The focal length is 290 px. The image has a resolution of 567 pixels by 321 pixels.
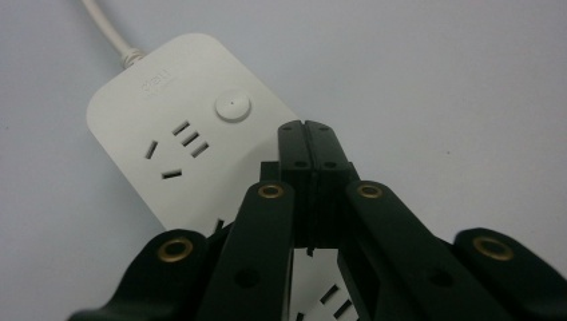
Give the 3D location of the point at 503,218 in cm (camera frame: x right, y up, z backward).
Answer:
(10.6, -2.8, -13.9)

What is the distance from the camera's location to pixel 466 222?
13.9cm

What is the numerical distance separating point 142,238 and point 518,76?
0.220 meters

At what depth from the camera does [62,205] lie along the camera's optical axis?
0.138m

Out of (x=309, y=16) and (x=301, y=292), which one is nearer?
(x=301, y=292)

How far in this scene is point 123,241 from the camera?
133 mm

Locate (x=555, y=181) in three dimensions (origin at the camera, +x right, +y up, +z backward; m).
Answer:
(0.137, -0.010, -0.145)

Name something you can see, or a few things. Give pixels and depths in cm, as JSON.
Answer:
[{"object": "button", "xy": [233, 106], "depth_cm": 11.9}]

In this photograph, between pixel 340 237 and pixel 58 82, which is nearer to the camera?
pixel 340 237

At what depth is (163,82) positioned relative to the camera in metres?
0.124

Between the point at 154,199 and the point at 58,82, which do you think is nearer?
the point at 154,199

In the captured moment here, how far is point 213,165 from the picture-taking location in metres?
0.113

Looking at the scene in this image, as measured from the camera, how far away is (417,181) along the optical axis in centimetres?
14.5

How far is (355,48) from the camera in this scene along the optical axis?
0.173 m

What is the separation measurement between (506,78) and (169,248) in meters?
0.196

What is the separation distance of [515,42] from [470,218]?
11.8 cm

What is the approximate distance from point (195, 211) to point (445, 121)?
13.7 cm

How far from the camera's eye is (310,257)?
9.3 cm
